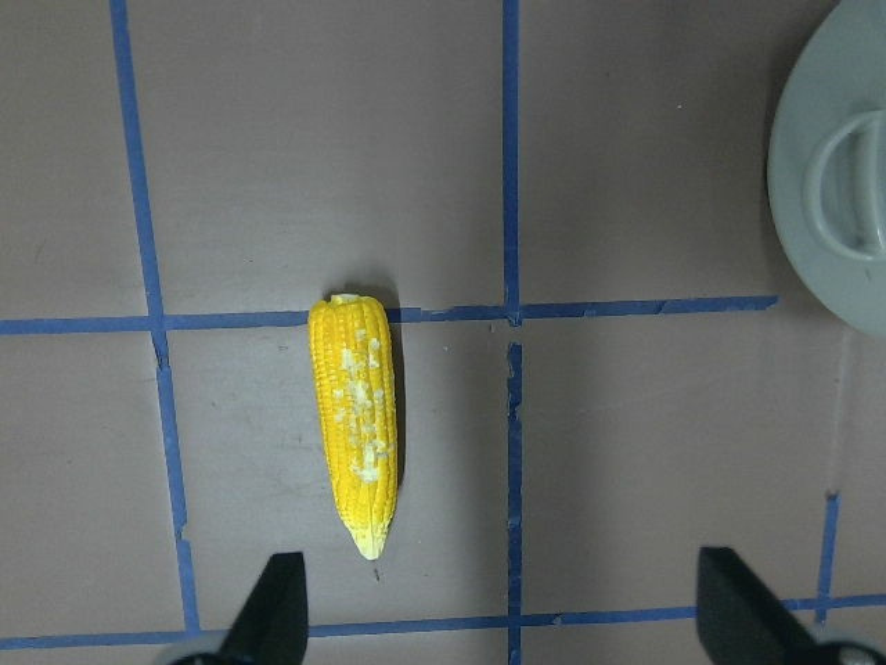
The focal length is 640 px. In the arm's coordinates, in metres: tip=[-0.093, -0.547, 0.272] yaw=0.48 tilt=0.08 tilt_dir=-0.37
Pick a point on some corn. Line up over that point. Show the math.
Corn: at (349, 333)
Spot straight below the gripper: (445, 348)
Gap right in the image ≈ -0.059 m
Gap up in the image ≈ 0.021 m
Image right, in the arm's axes = (cos(yaw), sin(yaw)) = (cos(0.48), sin(0.48)) = (0.887, 0.462)
Image up, in the arm's axes = (-sin(yaw), cos(yaw)) = (-0.462, 0.887)
Move = gap right · image right + gap up · image up = -0.059 · (0.887, 0.462) + 0.021 · (-0.462, 0.887) = (-0.062, -0.009) m
Target = tip + move = (-0.093, -0.547) + (-0.062, -0.009) = (-0.155, -0.556) m
Length of the move = √((-0.062)² + (-0.009)²) = 0.063 m
Lined up to begin with (within 0.02 m)? 0.063 ≥ 0.02, so no
